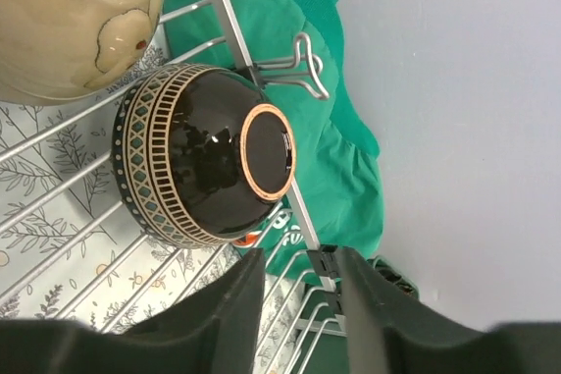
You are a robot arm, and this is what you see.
- width across the black patterned bowl: 9.5 cm.
- 3D dist the fern-print table cover at pixel column 25, row 177 to the black patterned bowl at pixel column 203, row 155: 10.0 cm.
- the fern-print table cover observed depth: 19.9 cm.
